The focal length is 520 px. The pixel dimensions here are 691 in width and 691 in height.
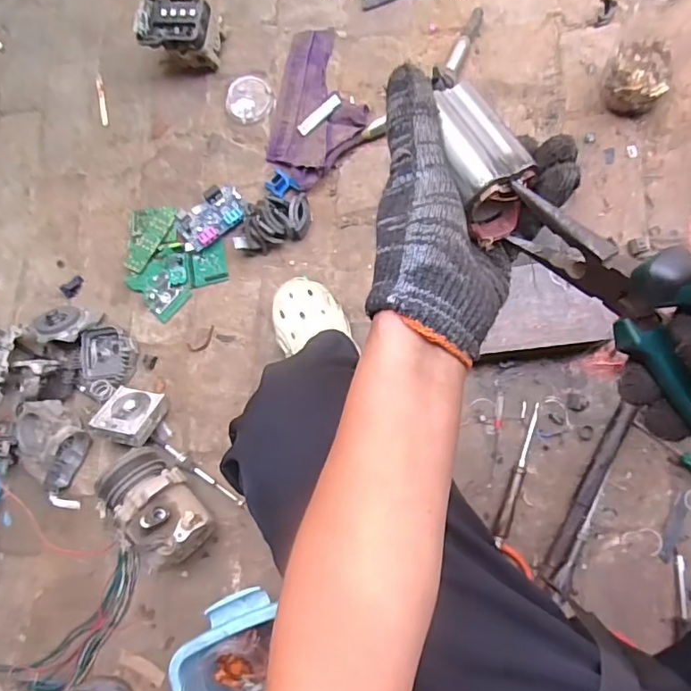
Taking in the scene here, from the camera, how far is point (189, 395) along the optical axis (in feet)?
2.80

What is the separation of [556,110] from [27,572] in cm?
115.6

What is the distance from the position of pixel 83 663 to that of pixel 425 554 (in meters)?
0.84

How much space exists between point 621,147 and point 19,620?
1.25m

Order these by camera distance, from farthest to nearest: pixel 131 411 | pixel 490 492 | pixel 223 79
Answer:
pixel 223 79
pixel 131 411
pixel 490 492

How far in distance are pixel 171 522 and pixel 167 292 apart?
15.04 inches

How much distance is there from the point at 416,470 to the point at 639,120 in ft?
2.51

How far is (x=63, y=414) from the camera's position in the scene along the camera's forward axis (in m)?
0.85

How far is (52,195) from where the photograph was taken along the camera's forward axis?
973mm

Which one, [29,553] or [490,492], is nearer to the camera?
[490,492]

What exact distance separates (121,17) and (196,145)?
0.990 ft

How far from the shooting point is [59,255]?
3.113ft

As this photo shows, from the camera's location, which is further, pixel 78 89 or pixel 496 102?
pixel 78 89

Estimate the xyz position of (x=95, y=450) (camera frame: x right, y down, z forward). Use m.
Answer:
(-0.435, 0.183, 0.894)

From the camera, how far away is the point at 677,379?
0.22 meters

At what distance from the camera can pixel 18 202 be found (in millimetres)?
977

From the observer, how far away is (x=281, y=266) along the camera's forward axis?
875 millimetres

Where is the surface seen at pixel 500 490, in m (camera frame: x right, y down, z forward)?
(0.224, 0.210, 0.737)

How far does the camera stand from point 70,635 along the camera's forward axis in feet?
2.77

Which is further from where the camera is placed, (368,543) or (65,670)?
(65,670)

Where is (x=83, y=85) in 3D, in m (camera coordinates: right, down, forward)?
(-0.478, -0.473, 0.976)

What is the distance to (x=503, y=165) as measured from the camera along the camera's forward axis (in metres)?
0.26

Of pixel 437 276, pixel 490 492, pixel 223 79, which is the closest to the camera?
pixel 437 276
